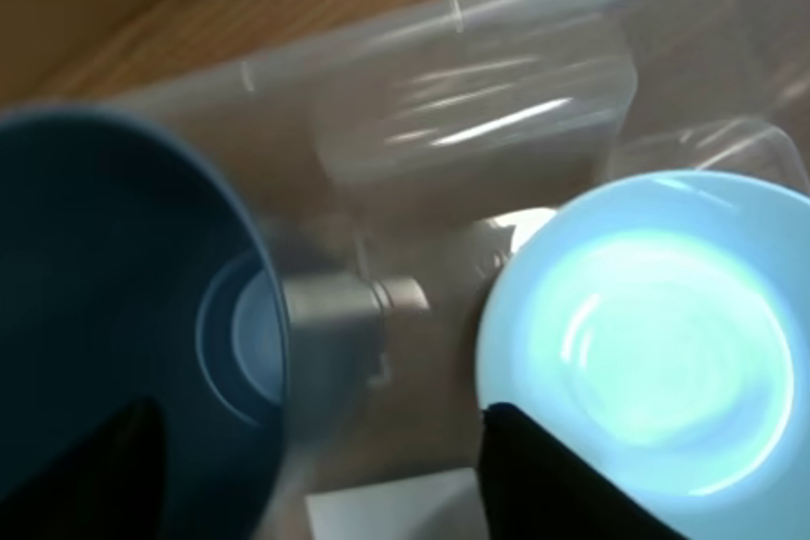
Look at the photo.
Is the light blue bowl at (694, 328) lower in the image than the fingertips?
No.
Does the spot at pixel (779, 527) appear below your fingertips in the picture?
Yes.
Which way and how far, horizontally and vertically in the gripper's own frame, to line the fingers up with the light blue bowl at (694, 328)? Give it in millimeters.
Shift 125 millimeters right and 50 millimeters down.
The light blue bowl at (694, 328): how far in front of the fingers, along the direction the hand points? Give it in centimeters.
9.1 centimeters along the approach axis.
